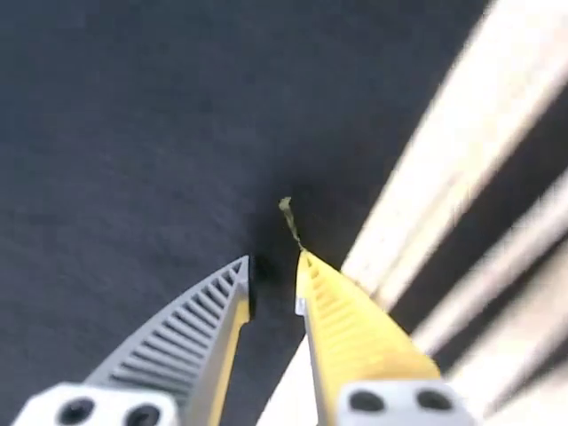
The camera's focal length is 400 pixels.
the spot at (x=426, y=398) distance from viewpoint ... 3.0 in.
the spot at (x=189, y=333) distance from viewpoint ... 3.7 in.
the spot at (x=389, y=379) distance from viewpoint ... 3.2 in.
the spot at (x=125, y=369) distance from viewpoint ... 3.3 in.
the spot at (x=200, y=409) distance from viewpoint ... 3.2 in.
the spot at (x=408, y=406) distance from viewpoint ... 2.9 in.
